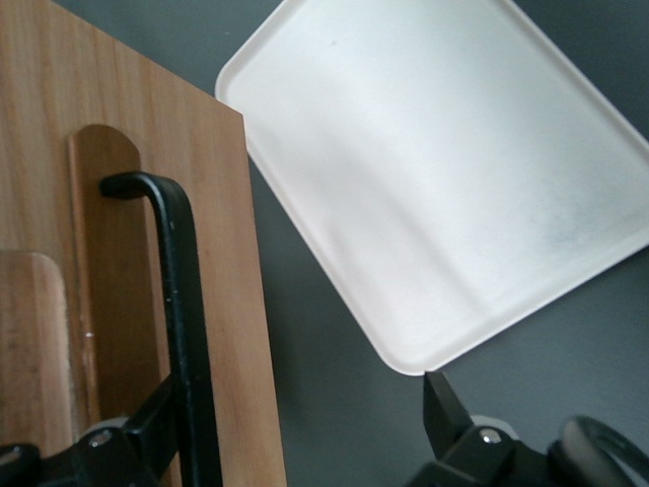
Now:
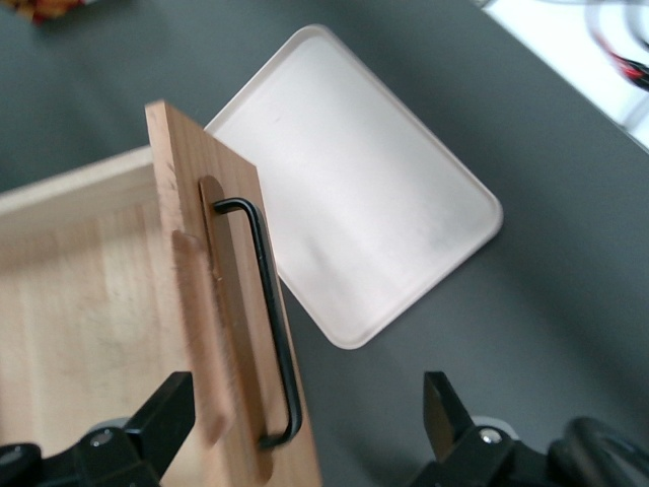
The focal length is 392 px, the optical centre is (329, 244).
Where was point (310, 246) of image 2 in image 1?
[365, 225]
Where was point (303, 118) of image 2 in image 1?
[370, 39]
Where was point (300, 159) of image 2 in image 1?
[361, 101]
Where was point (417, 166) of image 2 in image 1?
[540, 119]
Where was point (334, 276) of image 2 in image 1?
[394, 271]
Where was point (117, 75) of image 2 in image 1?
out of view
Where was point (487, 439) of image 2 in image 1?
on the gripper
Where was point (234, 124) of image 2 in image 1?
[274, 48]
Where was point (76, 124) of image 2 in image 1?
hidden
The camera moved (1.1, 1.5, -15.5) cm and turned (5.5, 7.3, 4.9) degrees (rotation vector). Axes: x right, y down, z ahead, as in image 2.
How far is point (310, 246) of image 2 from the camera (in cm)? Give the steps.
Same point in image 1: (365, 225)
Lens distortion: small
With the camera's turn undone = (365, 225) rotated by (-5.5, -7.3, -4.9) degrees = (315, 262)
Shift in y = 262 − 246 = 16 px
Pixels from centre = 262 − 244 = 18 px
Depth = (focal length × move down − pixels from centre × move ahead) ÷ shift = (392 × 1.5 − 18 × (-15.5)) ÷ 16 = (588 − (-279)) ÷ 16 = 867 ÷ 16 = 54.2 cm
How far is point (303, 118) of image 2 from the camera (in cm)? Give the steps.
Same point in image 1: (370, 39)
Lens distortion: small
With the camera's turn undone = (370, 39) rotated by (-5.5, -7.3, -4.9) degrees = (304, 85)
Shift in y = 85 − 118 = -33 px
Pixels from centre = 85 − 244 = -159 px
Depth = (focal length × move down − pixels from centre × move ahead) ÷ shift = (392 × 1.5 − (-159) × (-15.5)) ÷ (-33) = (588 − 2464.5) ÷ (-33) = -1876.5 ÷ (-33) = 56.9 cm
